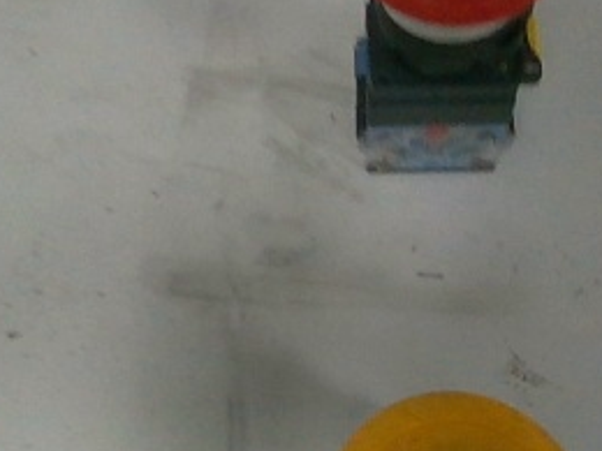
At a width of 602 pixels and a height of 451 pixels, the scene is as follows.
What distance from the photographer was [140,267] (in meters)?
0.229

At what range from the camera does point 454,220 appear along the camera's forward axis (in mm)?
230

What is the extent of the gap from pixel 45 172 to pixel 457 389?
0.118 m

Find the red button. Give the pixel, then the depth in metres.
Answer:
(452, 3), 0.166 metres

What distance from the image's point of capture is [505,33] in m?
0.182

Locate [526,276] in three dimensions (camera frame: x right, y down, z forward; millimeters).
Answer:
(53, 12, 223)

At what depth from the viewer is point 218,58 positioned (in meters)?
0.250

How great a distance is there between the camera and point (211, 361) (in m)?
0.219

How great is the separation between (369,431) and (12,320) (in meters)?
0.119

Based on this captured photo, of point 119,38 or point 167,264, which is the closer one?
point 167,264

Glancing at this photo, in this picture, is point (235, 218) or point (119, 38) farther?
point (119, 38)

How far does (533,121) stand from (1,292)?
14.2 centimetres

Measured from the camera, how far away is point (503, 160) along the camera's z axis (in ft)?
0.771

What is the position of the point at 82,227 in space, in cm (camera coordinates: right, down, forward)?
(-5.6, 0.0, 23.4)

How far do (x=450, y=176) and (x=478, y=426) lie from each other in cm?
10.6

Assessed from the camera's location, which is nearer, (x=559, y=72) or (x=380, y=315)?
(x=380, y=315)

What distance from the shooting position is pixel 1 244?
23.3 cm

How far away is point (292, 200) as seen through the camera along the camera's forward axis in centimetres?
23.4
